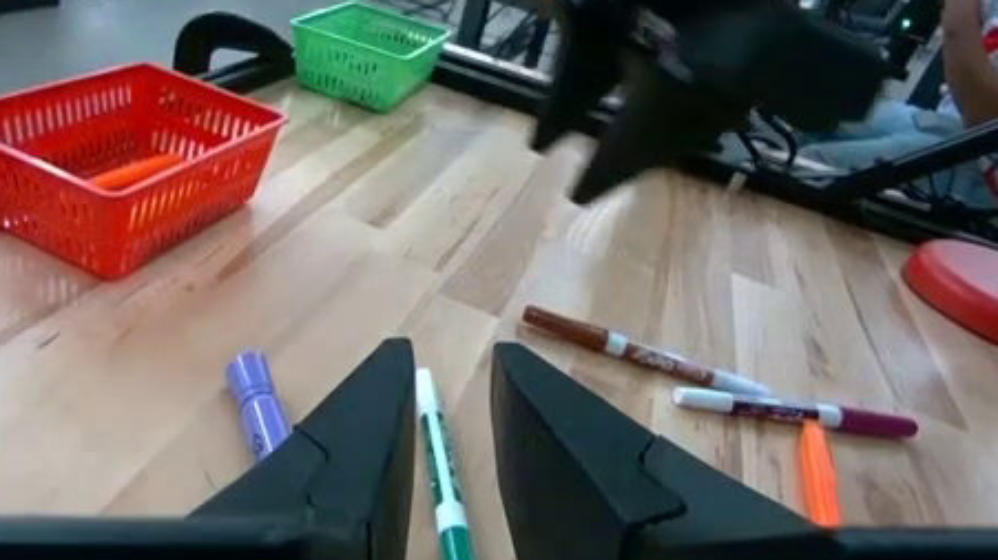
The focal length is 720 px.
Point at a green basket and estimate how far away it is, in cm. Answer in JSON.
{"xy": [368, 49], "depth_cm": 62.6}
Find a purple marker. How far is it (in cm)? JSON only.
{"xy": [251, 381], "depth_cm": 29.2}
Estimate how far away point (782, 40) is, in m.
0.226
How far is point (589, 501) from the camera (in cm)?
6.8
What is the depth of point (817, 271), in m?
0.569
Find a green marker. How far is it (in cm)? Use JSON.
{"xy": [456, 556], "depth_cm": 24.6}
